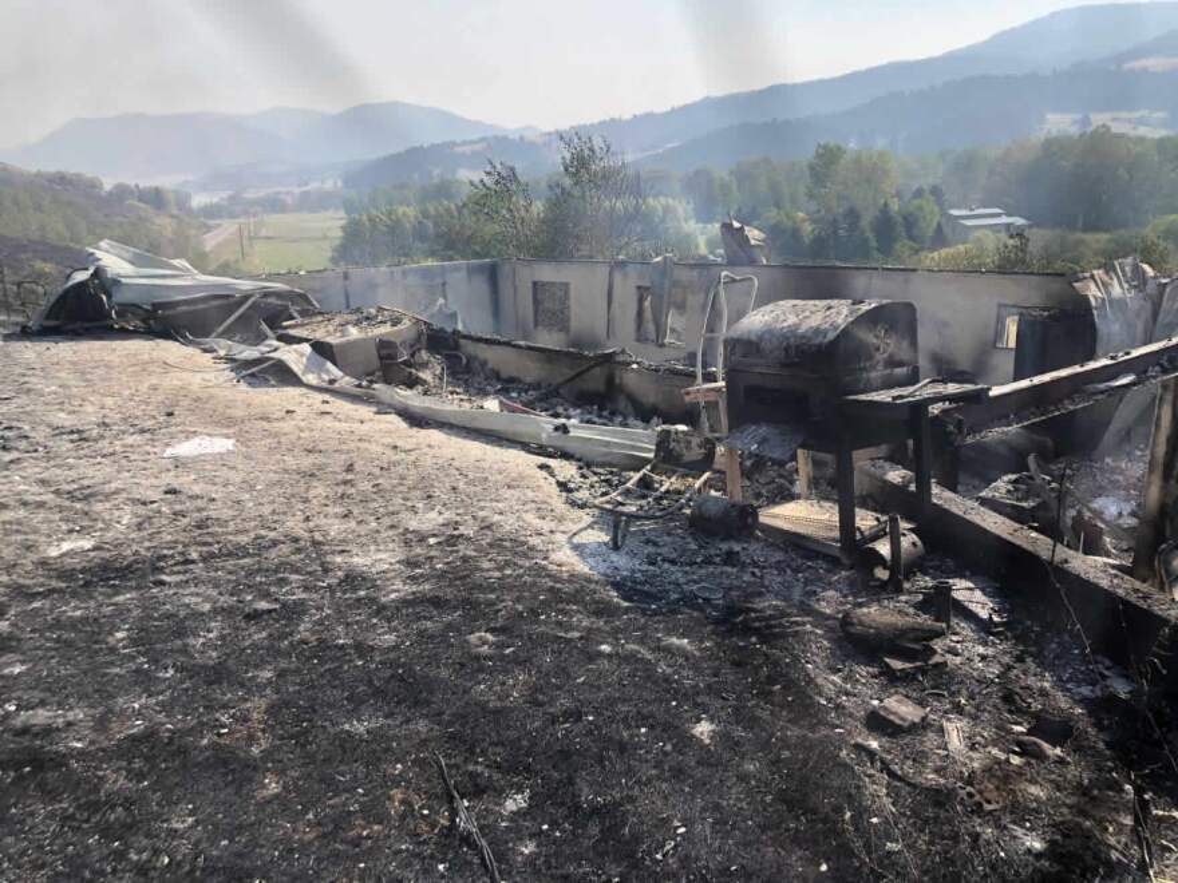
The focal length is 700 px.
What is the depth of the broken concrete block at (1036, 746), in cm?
310.0
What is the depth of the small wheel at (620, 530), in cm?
512.1
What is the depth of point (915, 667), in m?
3.648
